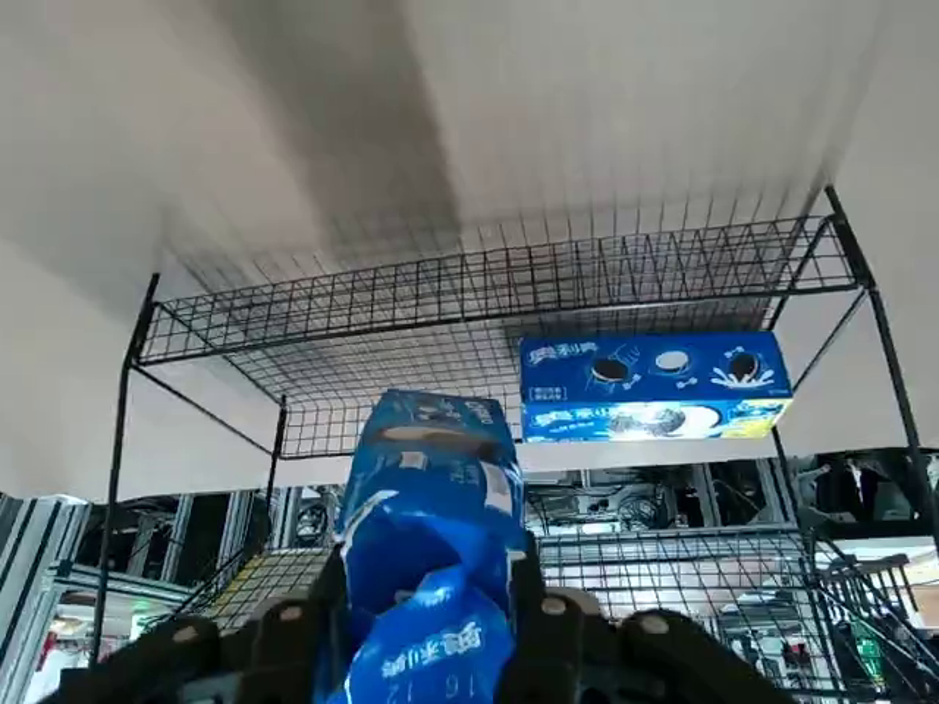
Prompt: Would taping a card over the left half of the image leave the box at <709, 385> mostly uncovered?
Response: yes

Prompt: Would swinging the camera right bring the box at <709, 385> closer to the middle of the image?
Response: yes

